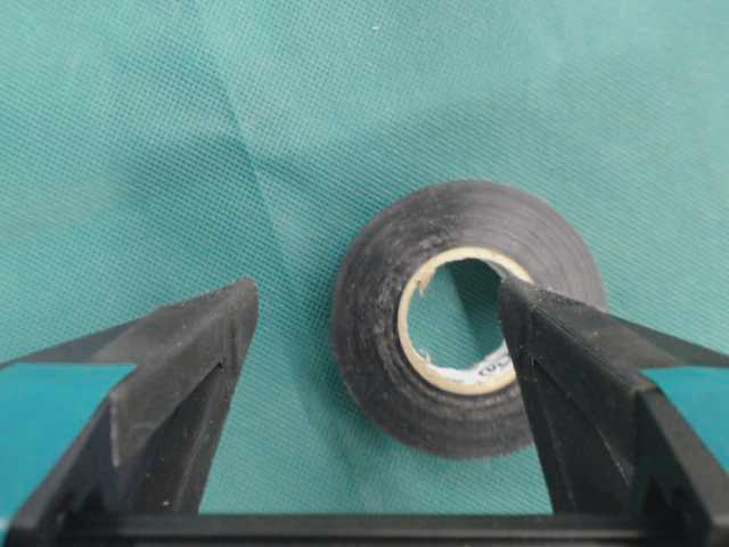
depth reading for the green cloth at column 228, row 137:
0.19 m
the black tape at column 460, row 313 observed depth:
0.20 m
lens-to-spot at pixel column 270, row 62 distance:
0.19 m
